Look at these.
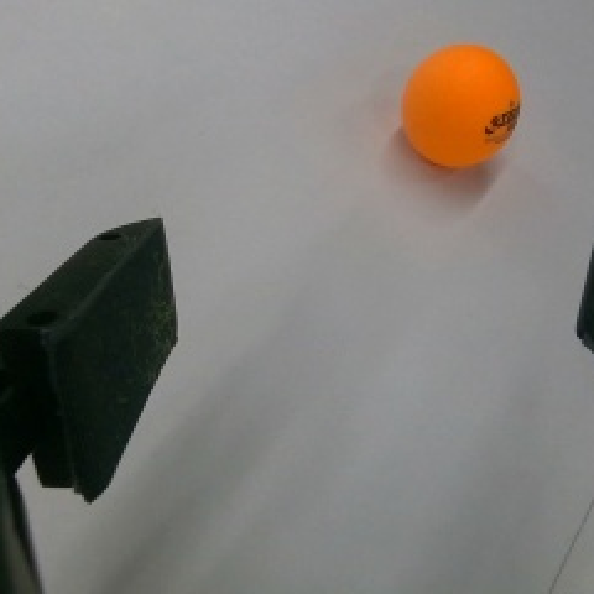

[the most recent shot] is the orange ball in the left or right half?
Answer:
right
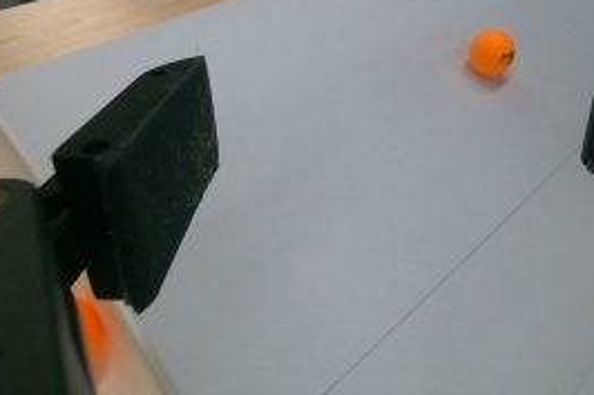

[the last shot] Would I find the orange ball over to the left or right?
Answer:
right
